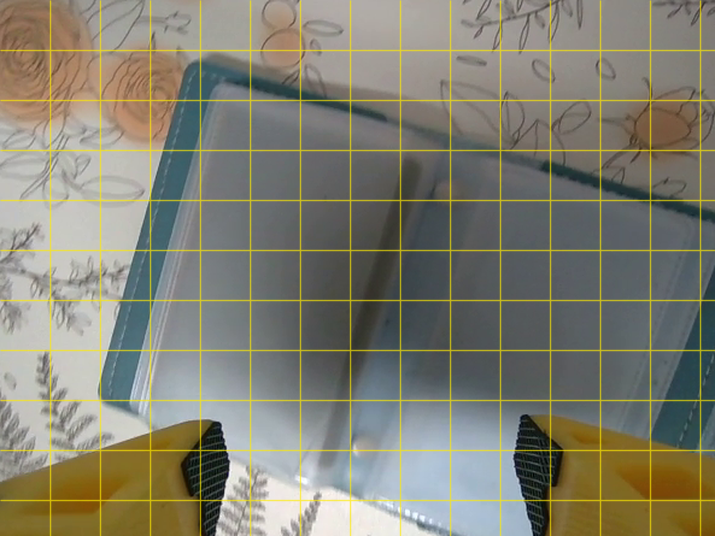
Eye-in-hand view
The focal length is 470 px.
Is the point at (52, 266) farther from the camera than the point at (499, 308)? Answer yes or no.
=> Yes.
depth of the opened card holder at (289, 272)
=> 12.2 cm.
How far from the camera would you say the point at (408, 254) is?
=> The depth is 11.9 cm.
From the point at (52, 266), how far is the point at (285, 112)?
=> Around 9.0 cm.
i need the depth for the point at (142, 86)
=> Roughly 13.8 cm.
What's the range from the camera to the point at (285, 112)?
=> That's 12.0 cm.
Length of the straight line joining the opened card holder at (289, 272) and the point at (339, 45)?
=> Around 6.5 cm, point to point.
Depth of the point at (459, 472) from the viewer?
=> Approximately 12.1 cm.
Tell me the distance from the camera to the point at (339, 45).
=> That's 12.9 cm.
